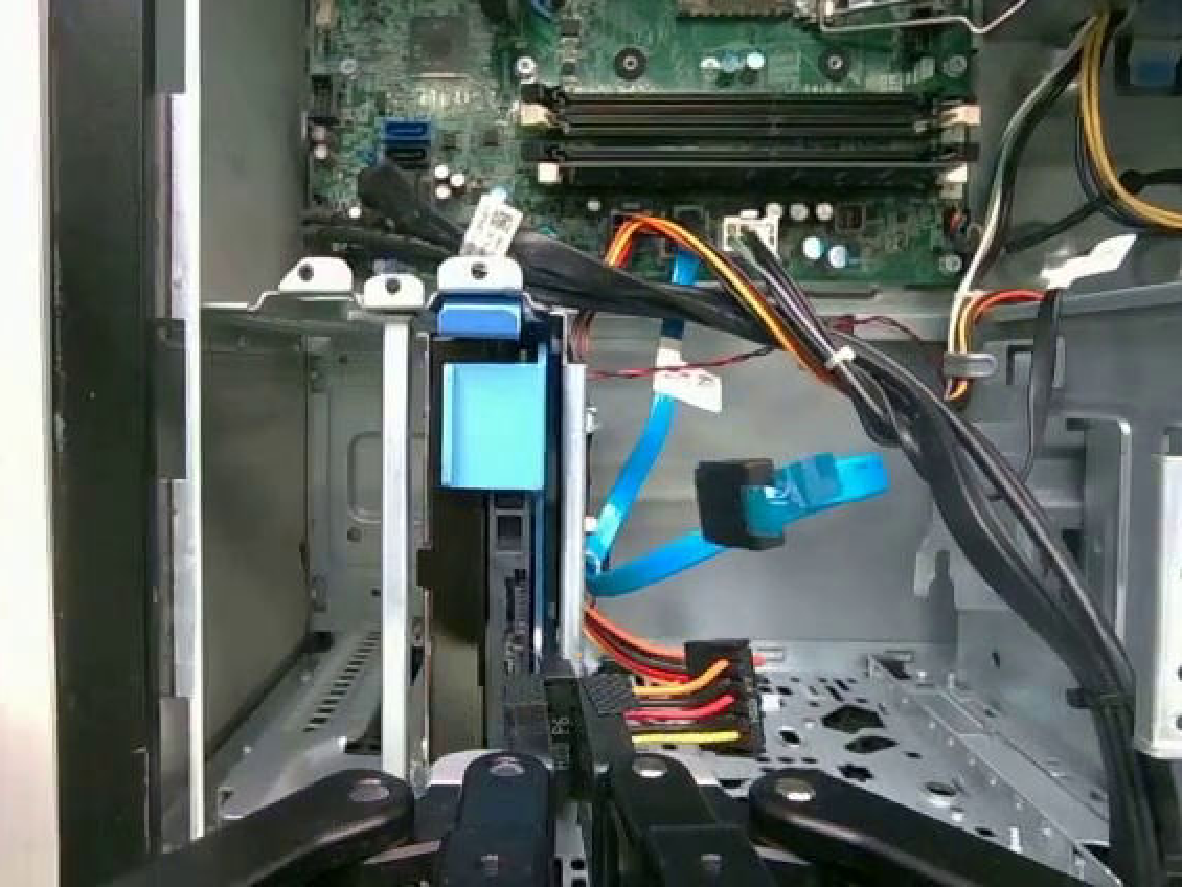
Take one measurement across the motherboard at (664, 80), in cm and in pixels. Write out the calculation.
Actual span ~ 24.1 cm
Edge pixels: (313, 74), (970, 86)
Span in pixels = sqrt((970 - 313)**2 + (86 - 74)**2) = 657 px
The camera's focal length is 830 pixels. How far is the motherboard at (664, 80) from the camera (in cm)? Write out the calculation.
Distance = focal length * actual span / span in pixels = 830 * 24.1 / 657 = 30.4 cm
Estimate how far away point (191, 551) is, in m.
0.166
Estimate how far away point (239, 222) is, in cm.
23.2
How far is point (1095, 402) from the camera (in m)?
0.230
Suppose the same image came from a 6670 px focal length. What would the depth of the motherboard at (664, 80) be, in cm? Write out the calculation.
Distance = focal length * actual span / span in pixels = 6670 * 24.1 / 657 = 244.7 cm
